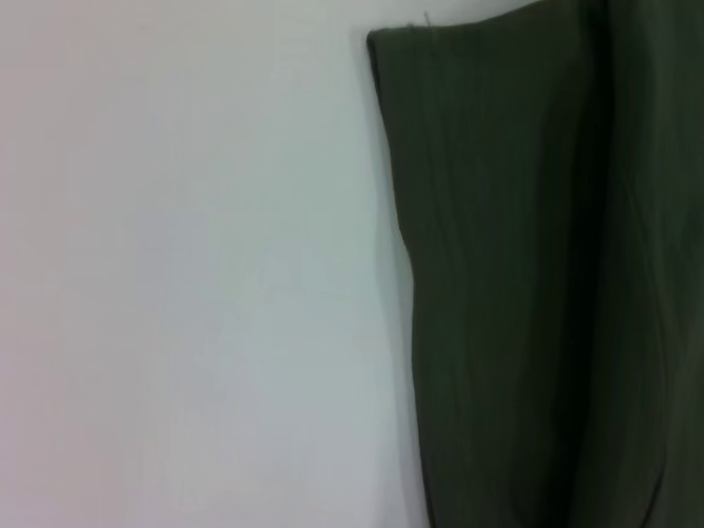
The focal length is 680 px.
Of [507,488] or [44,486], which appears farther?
[507,488]

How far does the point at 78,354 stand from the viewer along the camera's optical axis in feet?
0.54

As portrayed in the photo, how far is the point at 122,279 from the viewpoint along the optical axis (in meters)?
0.17

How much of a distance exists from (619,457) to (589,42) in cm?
13.5

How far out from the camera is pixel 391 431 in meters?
0.19

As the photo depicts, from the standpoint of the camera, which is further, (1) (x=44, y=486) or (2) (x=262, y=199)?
(2) (x=262, y=199)

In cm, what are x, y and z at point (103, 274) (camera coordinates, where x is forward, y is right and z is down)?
(17.1, -6.2, 0.3)

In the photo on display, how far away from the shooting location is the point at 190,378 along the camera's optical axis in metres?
0.17

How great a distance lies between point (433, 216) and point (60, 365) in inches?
4.37

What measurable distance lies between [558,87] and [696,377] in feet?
0.34

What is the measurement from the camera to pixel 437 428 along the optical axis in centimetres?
19.9

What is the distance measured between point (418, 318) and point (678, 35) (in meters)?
0.15

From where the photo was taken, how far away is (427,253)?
0.20 meters

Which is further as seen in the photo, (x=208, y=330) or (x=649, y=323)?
(x=649, y=323)

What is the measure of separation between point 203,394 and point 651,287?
0.14m

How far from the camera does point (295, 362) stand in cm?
18.5

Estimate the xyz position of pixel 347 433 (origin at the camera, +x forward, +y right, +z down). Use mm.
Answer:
(187, -1, 47)

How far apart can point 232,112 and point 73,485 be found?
0.342 ft

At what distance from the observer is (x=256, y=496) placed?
0.18 meters

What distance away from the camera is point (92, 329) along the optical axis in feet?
0.55

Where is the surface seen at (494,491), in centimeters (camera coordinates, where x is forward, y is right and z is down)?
(20.4, 4.3, 6.8)
